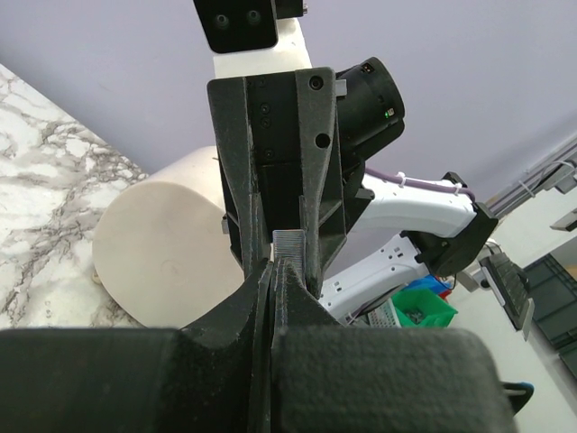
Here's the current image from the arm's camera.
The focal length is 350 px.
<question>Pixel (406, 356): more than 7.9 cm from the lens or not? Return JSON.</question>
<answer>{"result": false}</answer>
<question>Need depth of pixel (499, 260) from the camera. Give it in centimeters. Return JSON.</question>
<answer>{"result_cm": 78.5}</answer>
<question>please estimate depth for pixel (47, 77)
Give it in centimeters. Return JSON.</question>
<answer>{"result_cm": 70.7}</answer>
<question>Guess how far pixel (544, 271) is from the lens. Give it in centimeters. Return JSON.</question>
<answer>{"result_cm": 241.0}</answer>
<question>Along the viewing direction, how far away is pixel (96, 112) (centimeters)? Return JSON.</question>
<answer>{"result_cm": 73.5}</answer>
